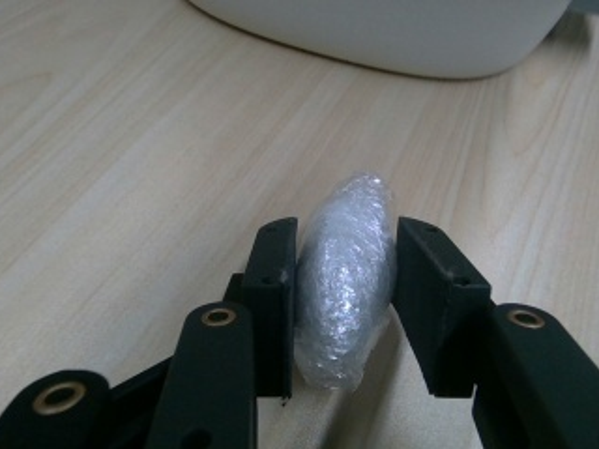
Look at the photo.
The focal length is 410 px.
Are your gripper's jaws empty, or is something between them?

Something is between them

Guess how far the spot at x=482, y=339 is from the lens. Roughly is fine. Don't use digits.

seven centimetres

How far is the spot at x=12, y=281 away from the plastic-wrap wad at x=345, y=272? Roughly is fine. Don't use digits.

nine centimetres

Is the spot at x=118, y=79 more than 30 centimetres from where the picture was taken? Yes or no?

no

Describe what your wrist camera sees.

Two black gripper jaws are on either side of a shiny, crinkled bundle of clear plastic wrap, above a pale wood-grain surface. The rounded lower part of a light grey or off-white object shows at the top of the view.

Determine whether the plastic-wrap wad at x=345, y=272 is positioned farther from the camera than the spot at x=8, y=322. Yes or no?

no

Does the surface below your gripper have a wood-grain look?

Yes, it has a pale wood-grain pattern.

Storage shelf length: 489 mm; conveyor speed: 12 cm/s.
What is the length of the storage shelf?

The storage shelf is 489 mm long.

